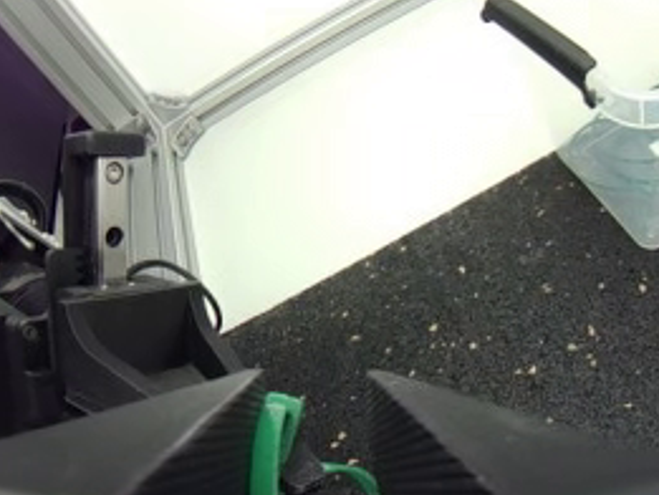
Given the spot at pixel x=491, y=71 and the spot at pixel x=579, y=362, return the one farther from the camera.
spot at pixel x=491, y=71
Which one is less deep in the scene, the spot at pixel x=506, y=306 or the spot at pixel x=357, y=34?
spot at pixel x=506, y=306
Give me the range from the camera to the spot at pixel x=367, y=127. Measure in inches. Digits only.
24.2
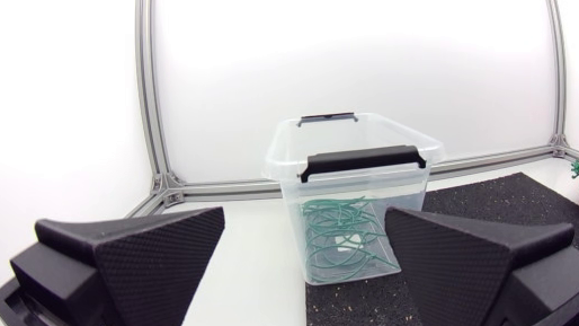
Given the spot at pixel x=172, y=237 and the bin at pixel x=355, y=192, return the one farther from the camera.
bin at pixel x=355, y=192
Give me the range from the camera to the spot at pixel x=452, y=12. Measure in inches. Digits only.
19.5
